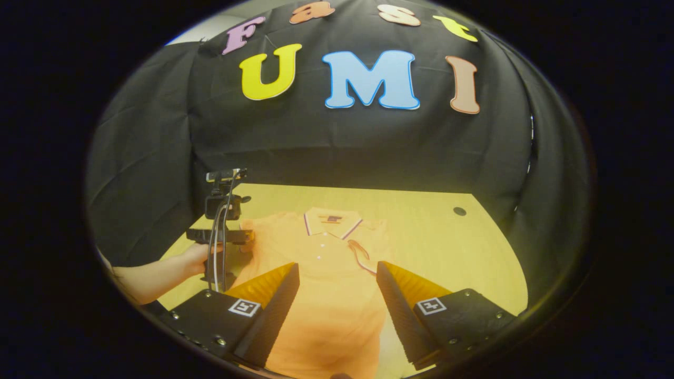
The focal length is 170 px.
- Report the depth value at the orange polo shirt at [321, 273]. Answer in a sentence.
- From the lens, the orange polo shirt at [321, 273] is about 12.9 inches away.
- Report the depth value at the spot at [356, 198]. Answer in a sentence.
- From the lens, the spot at [356, 198] is about 23.6 inches away.
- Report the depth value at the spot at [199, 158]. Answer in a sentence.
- From the lens, the spot at [199, 158] is about 29.6 inches away.
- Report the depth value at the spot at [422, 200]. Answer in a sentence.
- From the lens, the spot at [422, 200] is about 22.1 inches away.
